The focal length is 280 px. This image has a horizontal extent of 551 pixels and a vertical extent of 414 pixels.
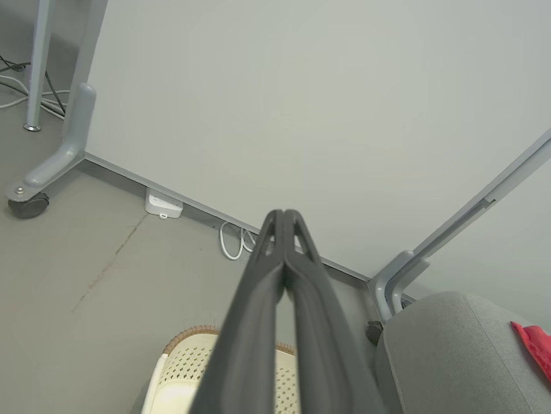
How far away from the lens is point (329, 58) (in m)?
0.552

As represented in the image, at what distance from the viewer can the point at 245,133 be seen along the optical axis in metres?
0.648

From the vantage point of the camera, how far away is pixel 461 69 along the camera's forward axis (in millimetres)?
551

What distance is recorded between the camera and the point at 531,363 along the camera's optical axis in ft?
1.517

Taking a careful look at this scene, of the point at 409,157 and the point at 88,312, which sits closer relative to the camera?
the point at 88,312

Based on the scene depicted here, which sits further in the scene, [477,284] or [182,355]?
[477,284]

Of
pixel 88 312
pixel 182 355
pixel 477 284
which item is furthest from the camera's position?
pixel 477 284

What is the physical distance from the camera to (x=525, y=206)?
0.742 meters

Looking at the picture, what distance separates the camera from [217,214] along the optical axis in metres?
0.782

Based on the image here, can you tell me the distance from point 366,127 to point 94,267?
0.651m

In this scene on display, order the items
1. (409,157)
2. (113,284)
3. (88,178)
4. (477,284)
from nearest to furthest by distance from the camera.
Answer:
(113,284) < (409,157) < (88,178) < (477,284)

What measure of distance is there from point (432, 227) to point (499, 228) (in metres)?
0.206

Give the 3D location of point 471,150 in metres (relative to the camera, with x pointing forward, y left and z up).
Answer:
(0.654, -0.479, 0.137)

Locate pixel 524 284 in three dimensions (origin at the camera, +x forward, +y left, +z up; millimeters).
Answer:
(932, -879, -277)

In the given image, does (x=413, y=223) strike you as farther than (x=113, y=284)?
Yes

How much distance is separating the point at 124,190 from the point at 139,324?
384 millimetres

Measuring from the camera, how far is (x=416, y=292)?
0.969m

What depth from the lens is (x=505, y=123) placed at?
2.005ft

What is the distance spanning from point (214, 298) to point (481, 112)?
0.749 metres

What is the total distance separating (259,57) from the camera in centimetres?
55.7

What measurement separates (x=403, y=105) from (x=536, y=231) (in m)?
0.620

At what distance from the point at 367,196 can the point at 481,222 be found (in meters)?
0.367

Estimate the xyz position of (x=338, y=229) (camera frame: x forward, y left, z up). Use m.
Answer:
(0.809, -0.181, -0.065)
